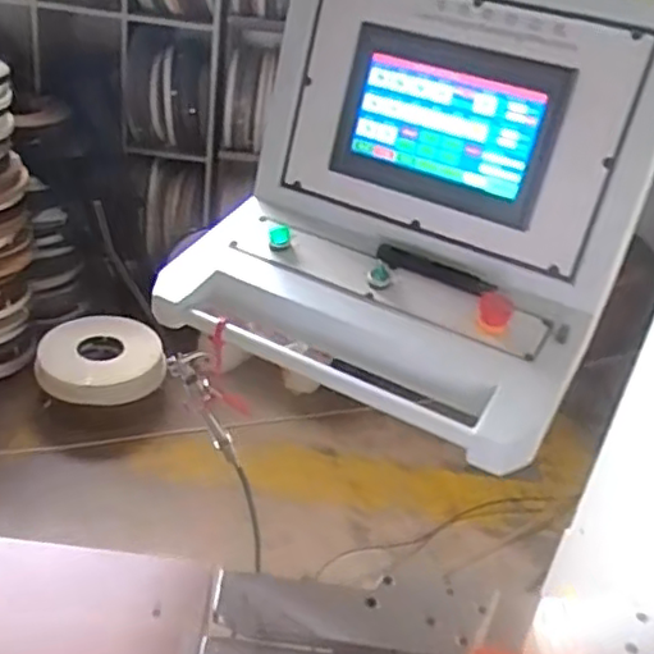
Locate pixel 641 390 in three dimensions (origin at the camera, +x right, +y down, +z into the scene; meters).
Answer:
(0.560, 0.113, 1.399)

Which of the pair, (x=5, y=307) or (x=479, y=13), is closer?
(x=479, y=13)

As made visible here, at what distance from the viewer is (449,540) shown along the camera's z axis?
2349 mm

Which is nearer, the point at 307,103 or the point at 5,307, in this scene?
the point at 307,103

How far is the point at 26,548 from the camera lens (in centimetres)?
91.3

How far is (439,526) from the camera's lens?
2374 mm

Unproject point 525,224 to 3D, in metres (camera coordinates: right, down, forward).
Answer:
(0.242, -0.126, 0.945)

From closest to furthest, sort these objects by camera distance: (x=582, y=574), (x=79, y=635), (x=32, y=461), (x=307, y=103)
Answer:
(x=79, y=635) < (x=307, y=103) < (x=582, y=574) < (x=32, y=461)

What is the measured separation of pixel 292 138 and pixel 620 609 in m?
1.080

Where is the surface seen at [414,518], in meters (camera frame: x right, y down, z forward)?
(0.267, 0.590, 2.408)

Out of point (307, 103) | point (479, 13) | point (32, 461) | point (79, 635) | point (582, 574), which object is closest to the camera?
point (79, 635)

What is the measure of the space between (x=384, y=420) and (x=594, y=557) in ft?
3.742

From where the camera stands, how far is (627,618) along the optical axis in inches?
58.20

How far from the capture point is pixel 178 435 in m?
2.512

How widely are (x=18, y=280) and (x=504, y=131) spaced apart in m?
2.032

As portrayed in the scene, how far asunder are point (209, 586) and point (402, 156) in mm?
578

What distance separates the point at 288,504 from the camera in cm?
238.4

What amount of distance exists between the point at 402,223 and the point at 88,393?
171.6cm

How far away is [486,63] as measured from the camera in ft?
3.013

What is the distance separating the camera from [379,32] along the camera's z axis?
95.0 centimetres

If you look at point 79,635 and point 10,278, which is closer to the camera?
point 79,635

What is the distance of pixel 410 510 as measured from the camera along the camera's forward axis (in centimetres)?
242.2

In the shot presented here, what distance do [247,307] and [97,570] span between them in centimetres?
35.4
